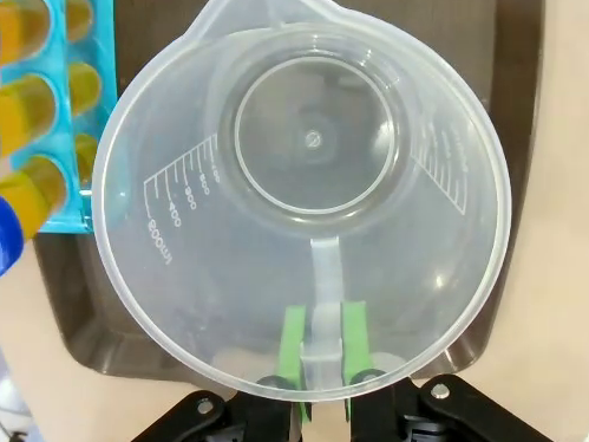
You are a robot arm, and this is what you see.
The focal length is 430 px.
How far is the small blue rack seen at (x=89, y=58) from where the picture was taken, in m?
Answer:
The small blue rack seen at (x=89, y=58) sits about 0.188 m away.
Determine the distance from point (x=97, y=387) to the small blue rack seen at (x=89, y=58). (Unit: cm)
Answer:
My estimate is 25.9 cm.
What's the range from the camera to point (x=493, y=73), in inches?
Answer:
Maybe 8.5 in.
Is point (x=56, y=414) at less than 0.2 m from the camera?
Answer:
No
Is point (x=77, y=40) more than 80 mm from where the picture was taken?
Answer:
Yes
